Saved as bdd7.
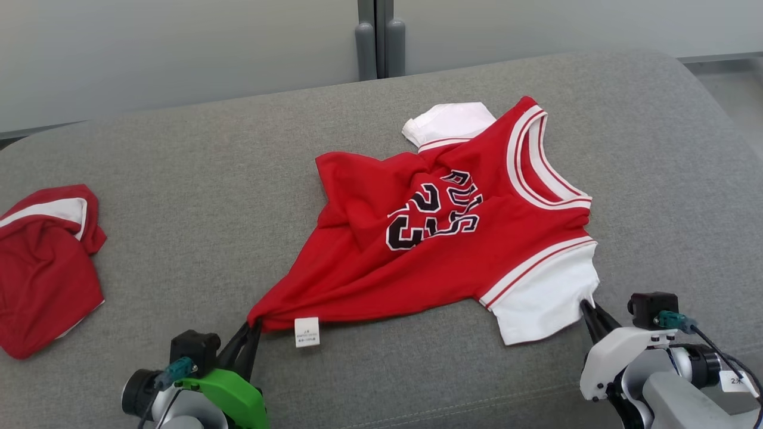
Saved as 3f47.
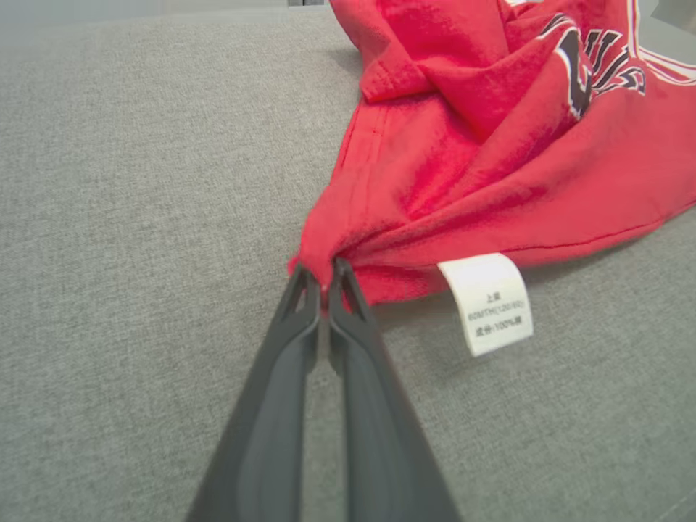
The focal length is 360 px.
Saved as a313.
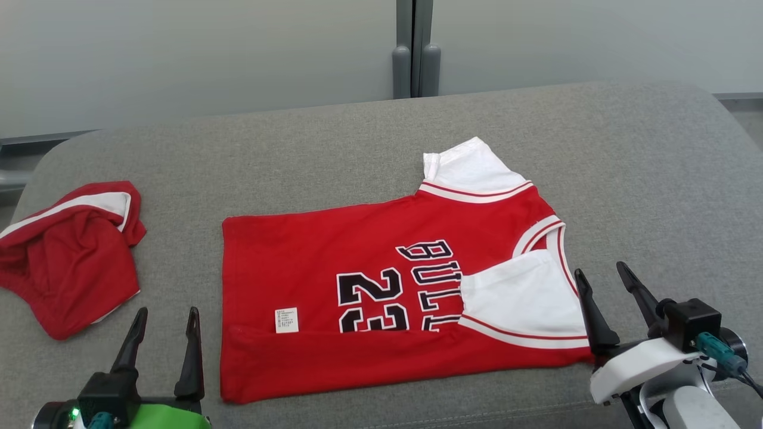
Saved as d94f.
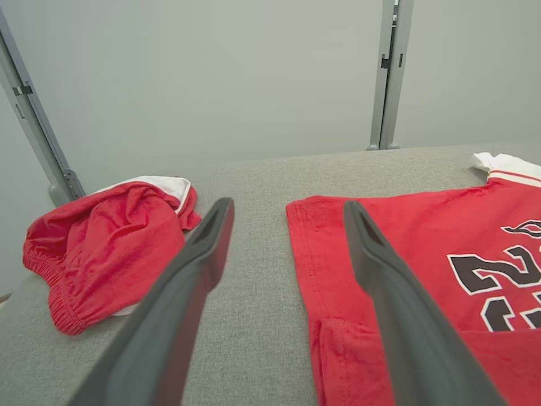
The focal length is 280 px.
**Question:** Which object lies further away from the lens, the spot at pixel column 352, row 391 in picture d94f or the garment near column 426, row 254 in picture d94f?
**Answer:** Ranking the spot at pixel column 352, row 391 in picture d94f and the garment near column 426, row 254 in picture d94f by depth, the farther comes out as the garment near column 426, row 254 in picture d94f.

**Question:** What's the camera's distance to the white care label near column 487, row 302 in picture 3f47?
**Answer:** The white care label near column 487, row 302 in picture 3f47 appears at a camera distance of 119 mm.

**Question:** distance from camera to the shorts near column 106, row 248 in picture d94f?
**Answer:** Along the camera's viewing axis, the shorts near column 106, row 248 in picture d94f is 259 mm out.

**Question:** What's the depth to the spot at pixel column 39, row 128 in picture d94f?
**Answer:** From where the picture was taken, the spot at pixel column 39, row 128 in picture d94f is about 795 mm away.

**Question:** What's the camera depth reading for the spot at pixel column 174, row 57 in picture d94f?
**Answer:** The spot at pixel column 174, row 57 in picture d94f appears at a camera distance of 727 mm.

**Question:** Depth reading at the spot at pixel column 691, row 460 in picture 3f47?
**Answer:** The spot at pixel column 691, row 460 in picture 3f47 has a depth from the camera of 154 mm.

